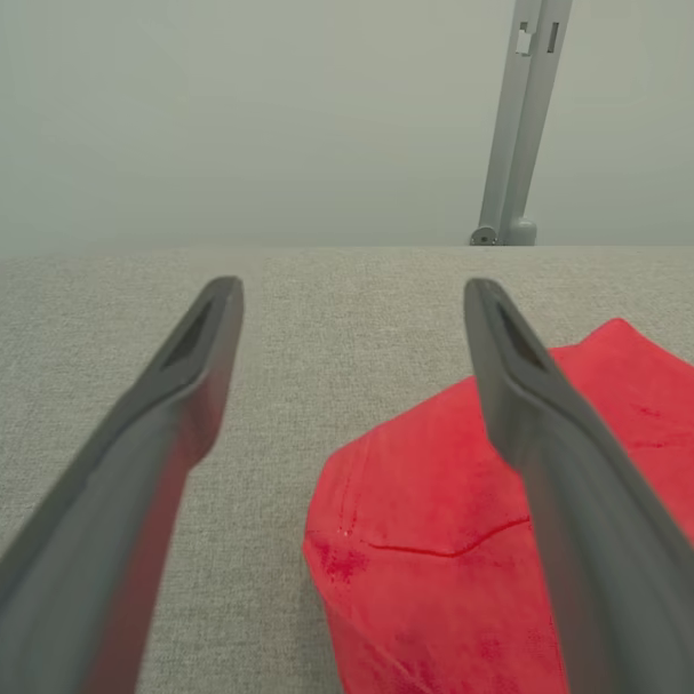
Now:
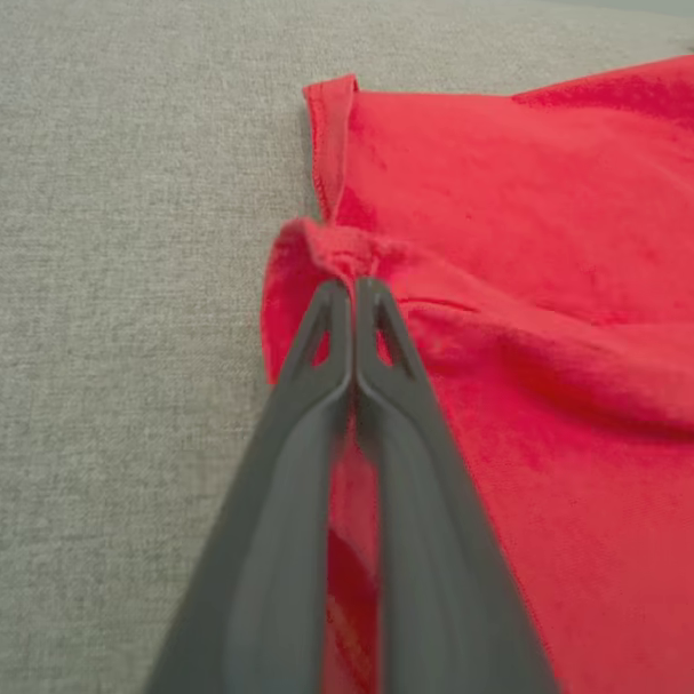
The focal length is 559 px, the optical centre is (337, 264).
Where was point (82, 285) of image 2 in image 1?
[239, 479]
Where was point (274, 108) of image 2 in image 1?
[356, 352]
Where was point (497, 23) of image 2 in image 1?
[516, 273]
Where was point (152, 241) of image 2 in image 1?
[281, 449]
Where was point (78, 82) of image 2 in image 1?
hidden
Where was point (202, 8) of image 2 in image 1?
[303, 281]
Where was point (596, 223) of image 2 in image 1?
hidden
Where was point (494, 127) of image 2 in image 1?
hidden
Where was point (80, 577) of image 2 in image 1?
[247, 669]
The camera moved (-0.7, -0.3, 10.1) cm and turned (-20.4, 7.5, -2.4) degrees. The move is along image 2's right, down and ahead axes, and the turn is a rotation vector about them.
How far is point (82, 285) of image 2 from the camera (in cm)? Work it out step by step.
Same point in image 1: (239, 479)
Lens distortion: small
Without the rotation = (239, 479) rotated by (20.4, -7.5, 2.4) degrees = (165, 268)
Parallax in x = 165 - 82 = 83 px
Pixels from centre = 165 - 337 = -172 px
Depth = (focal length * move right - pixels from centre * move ahead) / parallax = (559 * (-0.7) - (-172) * 10.1) / 83 = (-391.3 - (-1737.2)) / 83 = 1345.9 / 83 = 16.2 cm
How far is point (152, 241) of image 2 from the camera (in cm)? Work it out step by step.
Same point in image 1: (281, 449)
Lens distortion: small
Without the rotation = (281, 449) rotated by (20.4, -7.5, 2.4) degrees = (206, 241)
Parallax in x = 206 - 152 = 54 px
Pixels from centre = 206 - 337 = -131 px
Depth = (focal length * move right - pixels from centre * move ahead) / parallax = (559 * (-0.7) - (-131) * 10.1) / 54 = (-391.3 - (-1323.1)) / 54 = 931.8 / 54 = 17.3 cm
